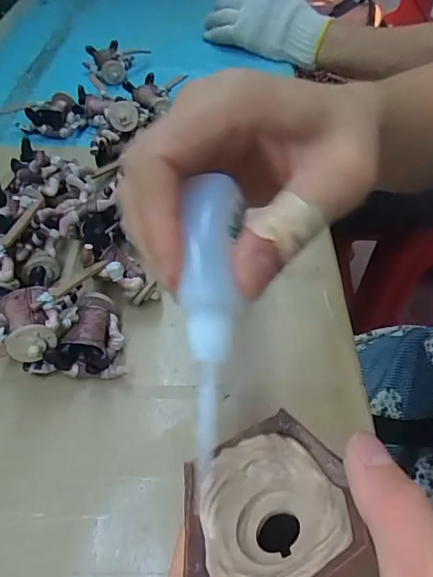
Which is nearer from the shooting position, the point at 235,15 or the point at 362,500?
the point at 362,500

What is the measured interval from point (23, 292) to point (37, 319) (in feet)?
0.08

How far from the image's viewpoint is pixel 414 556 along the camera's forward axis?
0.13 m

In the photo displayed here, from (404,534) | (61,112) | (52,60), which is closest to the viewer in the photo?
(404,534)

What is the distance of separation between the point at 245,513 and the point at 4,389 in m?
0.19

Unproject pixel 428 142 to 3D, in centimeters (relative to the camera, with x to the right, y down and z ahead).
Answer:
(15.1, -10.4, 31.2)

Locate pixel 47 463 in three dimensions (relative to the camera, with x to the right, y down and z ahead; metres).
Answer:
(-0.095, 0.099, 0.254)

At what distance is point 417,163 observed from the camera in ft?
1.06

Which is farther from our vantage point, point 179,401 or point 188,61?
point 188,61

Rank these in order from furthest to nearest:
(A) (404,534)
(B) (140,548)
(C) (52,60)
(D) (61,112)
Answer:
(C) (52,60)
(D) (61,112)
(B) (140,548)
(A) (404,534)

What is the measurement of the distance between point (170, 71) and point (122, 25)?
310mm

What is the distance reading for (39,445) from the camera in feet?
0.85

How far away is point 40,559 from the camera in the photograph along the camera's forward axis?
0.23m

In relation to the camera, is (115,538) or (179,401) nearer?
(115,538)

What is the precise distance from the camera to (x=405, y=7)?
2217mm

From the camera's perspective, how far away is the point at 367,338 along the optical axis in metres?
0.46

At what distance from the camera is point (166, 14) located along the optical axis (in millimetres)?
779

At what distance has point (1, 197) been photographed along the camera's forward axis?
32.5 cm

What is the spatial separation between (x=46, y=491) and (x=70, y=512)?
0.02 m

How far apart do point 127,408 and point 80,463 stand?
4.0cm

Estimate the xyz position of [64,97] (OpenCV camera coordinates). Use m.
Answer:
(-0.162, -0.205, 0.474)

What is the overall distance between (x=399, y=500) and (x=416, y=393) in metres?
0.30

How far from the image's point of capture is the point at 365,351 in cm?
45.6
